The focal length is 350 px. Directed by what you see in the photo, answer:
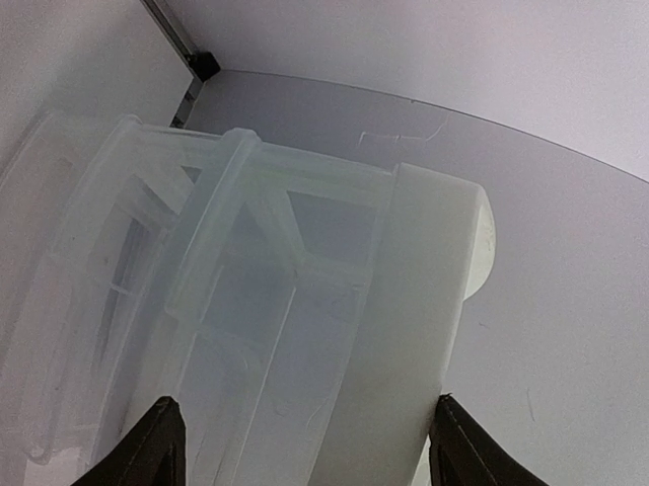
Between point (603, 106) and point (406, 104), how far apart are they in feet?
0.596

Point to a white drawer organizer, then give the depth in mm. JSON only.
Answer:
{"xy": [416, 304], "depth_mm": 91}

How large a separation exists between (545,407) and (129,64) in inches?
17.04

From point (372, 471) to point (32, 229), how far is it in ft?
0.719

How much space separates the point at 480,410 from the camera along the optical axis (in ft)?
0.805

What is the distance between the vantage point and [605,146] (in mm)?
243

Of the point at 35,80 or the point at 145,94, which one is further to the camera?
the point at 145,94

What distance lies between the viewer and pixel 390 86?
11.54 inches

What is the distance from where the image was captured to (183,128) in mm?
318

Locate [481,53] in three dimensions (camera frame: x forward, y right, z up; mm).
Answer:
(216, 124, 144)

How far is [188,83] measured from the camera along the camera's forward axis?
280 millimetres

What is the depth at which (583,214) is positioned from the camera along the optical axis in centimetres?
26.0

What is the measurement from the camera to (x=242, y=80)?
32.4 centimetres

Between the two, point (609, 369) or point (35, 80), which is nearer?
point (35, 80)

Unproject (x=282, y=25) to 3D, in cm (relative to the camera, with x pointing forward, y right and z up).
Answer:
(24.7, -2.9, 17.9)

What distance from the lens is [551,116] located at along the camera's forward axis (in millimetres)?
248

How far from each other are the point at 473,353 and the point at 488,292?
52 millimetres

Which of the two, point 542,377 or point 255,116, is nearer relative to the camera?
point 542,377
